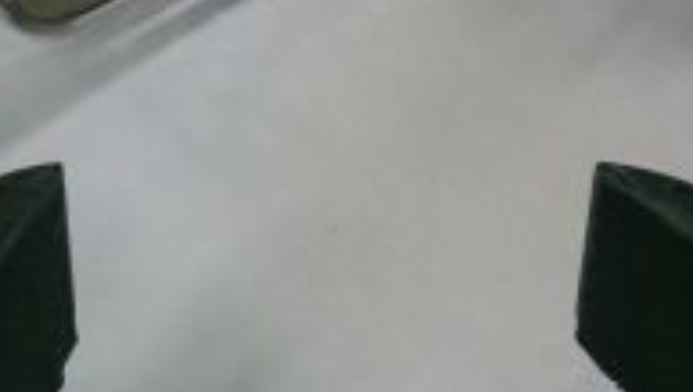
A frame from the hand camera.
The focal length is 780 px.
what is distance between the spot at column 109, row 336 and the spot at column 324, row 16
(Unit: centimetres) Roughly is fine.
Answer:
13 centimetres
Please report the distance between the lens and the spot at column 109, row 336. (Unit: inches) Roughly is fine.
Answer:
6 inches
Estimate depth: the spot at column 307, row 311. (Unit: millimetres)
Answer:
182 millimetres
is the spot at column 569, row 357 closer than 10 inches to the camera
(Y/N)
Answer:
Y
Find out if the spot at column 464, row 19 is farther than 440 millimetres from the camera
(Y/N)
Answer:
N
